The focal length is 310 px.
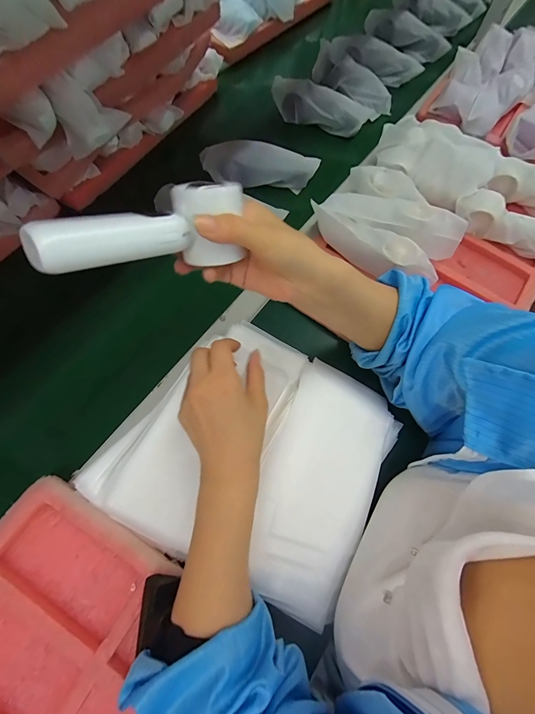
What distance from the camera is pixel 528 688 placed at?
154 mm

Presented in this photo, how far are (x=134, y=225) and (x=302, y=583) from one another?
13.87 inches

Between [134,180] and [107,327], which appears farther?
[134,180]

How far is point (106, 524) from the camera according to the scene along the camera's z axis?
33.6 centimetres

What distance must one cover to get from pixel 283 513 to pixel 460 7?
123.9 cm

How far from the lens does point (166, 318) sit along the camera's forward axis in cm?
56.9

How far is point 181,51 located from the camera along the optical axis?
511 mm

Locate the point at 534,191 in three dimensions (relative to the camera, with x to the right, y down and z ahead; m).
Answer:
(0.454, -0.281, 0.529)

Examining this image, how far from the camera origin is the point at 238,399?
28.0cm

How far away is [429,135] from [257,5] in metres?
0.547

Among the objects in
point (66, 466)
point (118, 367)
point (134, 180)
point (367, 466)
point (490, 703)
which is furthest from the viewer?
point (134, 180)

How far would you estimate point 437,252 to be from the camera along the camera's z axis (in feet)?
1.578

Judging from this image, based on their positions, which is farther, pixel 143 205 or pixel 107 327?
pixel 143 205

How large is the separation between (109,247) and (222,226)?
0.253ft

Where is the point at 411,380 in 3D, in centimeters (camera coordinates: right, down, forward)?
(15.5, 2.5, 33.6)

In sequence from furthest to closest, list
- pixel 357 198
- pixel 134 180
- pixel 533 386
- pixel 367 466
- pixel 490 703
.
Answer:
pixel 134 180 > pixel 357 198 > pixel 367 466 > pixel 533 386 > pixel 490 703

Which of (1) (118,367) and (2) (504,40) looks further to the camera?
(2) (504,40)

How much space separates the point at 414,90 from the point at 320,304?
87.7cm

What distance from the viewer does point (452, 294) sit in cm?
34.5

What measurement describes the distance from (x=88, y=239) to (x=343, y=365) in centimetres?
34.0

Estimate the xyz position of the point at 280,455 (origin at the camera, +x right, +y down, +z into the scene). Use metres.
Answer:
(0.016, 0.116, 0.364)

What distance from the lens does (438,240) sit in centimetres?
46.4

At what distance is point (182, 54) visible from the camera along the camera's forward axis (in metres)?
0.528
